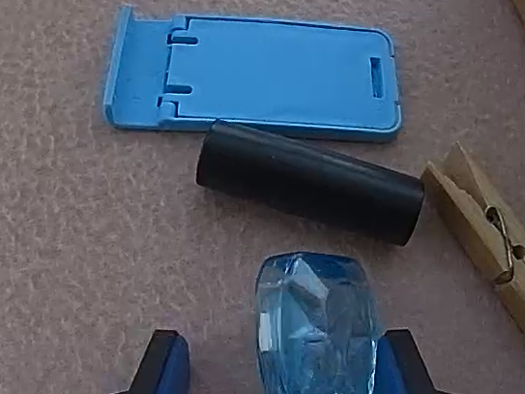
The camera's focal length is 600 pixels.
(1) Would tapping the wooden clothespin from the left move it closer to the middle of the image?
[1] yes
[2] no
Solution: 2
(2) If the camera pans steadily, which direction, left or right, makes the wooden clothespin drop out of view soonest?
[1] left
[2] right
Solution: 1
